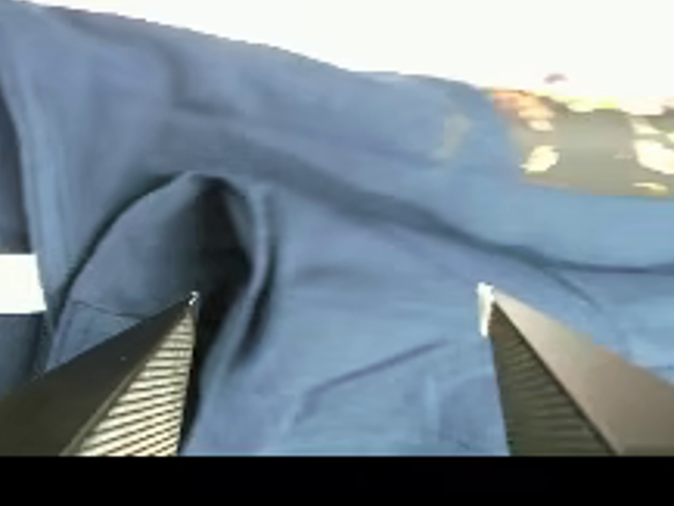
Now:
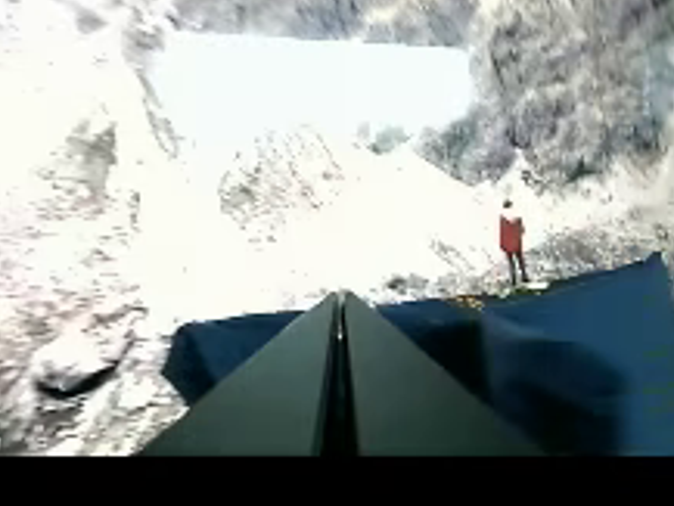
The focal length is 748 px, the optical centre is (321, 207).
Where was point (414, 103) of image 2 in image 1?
out of view
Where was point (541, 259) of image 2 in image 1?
out of view
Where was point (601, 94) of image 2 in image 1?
out of view
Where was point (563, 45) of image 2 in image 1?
out of view
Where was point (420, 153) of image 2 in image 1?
out of view
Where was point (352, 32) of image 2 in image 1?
out of view
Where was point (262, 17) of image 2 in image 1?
out of view
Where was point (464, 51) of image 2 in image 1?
out of view
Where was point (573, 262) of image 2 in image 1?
out of view
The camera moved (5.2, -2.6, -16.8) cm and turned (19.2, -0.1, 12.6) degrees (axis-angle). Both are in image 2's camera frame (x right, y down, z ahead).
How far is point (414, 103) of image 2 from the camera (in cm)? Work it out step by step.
In image 1: out of view, so can't triangulate
Estimated depth ~ 51.4 cm
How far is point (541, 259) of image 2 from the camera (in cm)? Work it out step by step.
In image 1: out of view, so can't triangulate
Estimated depth ~ 53.0 cm
